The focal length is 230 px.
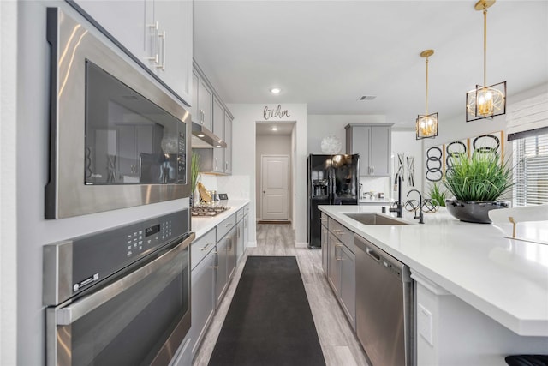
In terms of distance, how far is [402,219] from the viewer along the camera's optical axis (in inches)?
69.7

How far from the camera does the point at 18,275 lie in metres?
0.42

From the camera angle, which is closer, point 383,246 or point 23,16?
point 23,16

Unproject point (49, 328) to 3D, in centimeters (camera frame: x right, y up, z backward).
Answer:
(-46, -30, -47)

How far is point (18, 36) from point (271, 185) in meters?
6.58

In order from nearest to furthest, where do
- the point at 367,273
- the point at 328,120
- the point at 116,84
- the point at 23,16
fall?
the point at 23,16
the point at 116,84
the point at 367,273
the point at 328,120

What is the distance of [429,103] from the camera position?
4.30 m

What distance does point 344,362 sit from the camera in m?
1.48

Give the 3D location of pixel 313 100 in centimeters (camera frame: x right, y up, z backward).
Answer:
(72, 148, -414)

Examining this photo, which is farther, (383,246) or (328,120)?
(328,120)

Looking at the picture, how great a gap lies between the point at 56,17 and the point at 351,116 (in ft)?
16.8

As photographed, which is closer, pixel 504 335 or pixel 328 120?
pixel 504 335

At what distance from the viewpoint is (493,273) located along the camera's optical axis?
2.43ft

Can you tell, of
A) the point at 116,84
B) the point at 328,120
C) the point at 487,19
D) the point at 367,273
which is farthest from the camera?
the point at 328,120

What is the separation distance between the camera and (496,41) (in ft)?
7.90

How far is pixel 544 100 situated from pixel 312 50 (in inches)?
147

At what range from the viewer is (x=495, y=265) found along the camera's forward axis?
813 millimetres

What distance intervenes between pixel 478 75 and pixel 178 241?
13.9 feet

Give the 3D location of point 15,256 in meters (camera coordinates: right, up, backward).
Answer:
(-0.46, -0.13, -0.41)

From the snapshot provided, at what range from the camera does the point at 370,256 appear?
1.34 metres

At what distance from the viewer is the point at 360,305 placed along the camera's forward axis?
1.52 metres

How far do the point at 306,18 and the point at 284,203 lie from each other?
5.35 metres

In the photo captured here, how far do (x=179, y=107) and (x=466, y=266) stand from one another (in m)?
1.29
